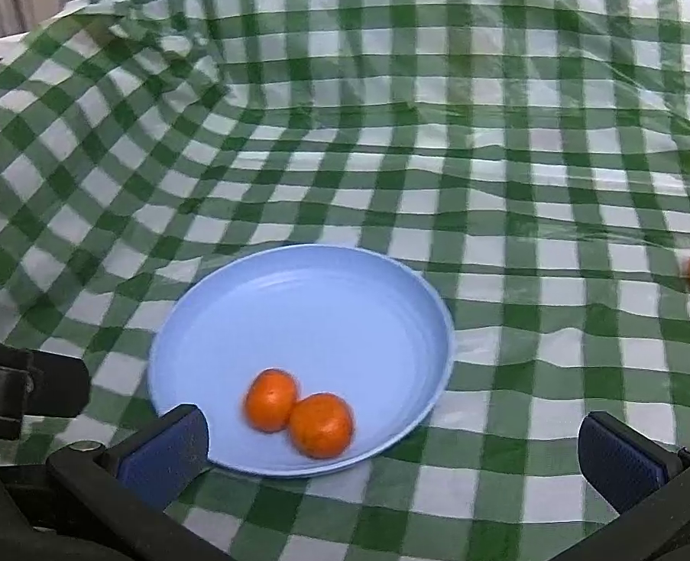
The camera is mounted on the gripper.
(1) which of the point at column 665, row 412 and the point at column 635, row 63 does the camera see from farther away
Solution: That's the point at column 635, row 63.
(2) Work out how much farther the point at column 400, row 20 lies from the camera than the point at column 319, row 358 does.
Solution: About 21.1 cm.
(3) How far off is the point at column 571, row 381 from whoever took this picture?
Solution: Estimated at 34.6 cm.
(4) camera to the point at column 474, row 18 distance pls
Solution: Approximately 57.5 cm.
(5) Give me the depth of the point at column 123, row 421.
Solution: Depth: 35.6 cm.
